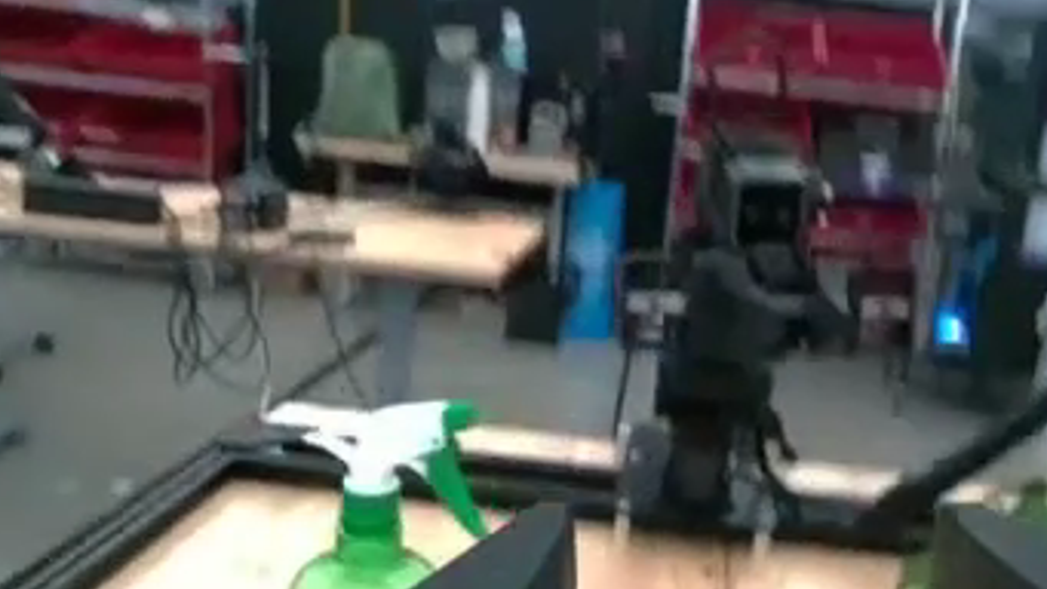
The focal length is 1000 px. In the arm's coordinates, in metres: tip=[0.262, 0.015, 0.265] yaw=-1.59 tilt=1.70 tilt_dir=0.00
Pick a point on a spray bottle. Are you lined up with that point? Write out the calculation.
Spray bottle: pixel (388, 440)
Going straight down, the gripper lands: below the picture
Error right in the picture ≈ -0.142 m
Error up in the picture ≈ 0.381 m
Picture right, in the arm's axes = (cos(yaw), sin(yaw)) = (cos(-1.59), sin(-1.59)) = (-0.019, -1.000)
Picture up, in the arm's axes = (-sin(yaw), cos(yaw)) = (1.000, -0.019)
Move = error right × picture right + error up × picture up = -0.142 × (-0.019, -1.000) + 0.381 × (1.000, -0.019) = (0.384, 0.135) m
New position = tip + move = (0.262, 0.015) + (0.384, 0.135) = (0.646, 0.150) m
Length of the move = √(0.384² + 0.135²) = 0.407 m
Lined up (within 0.02 m)? 0.407 ≥ 0.02, so no
